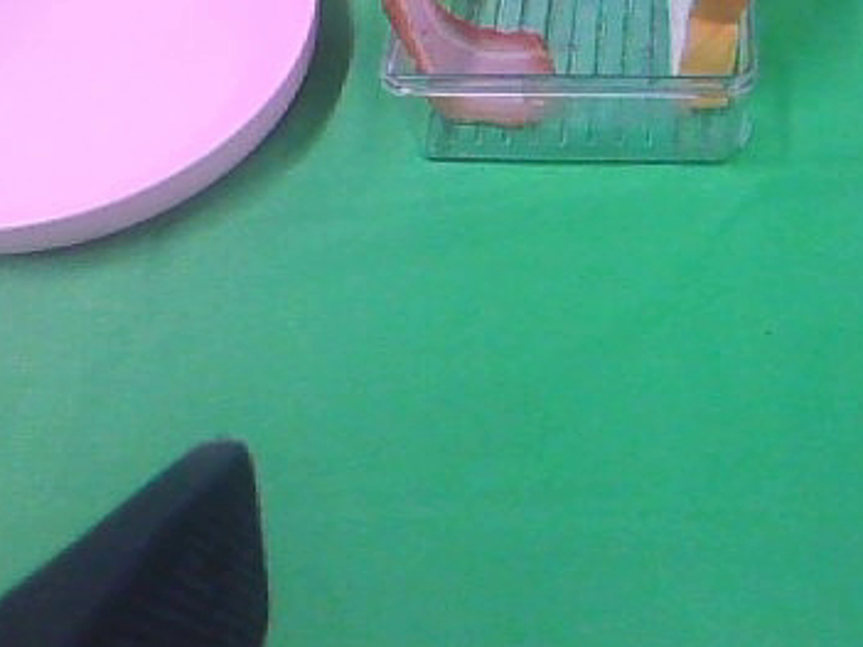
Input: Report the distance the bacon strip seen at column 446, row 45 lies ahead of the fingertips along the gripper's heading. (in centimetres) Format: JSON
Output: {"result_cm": 35.9}
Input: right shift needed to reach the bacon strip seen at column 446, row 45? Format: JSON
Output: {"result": false}
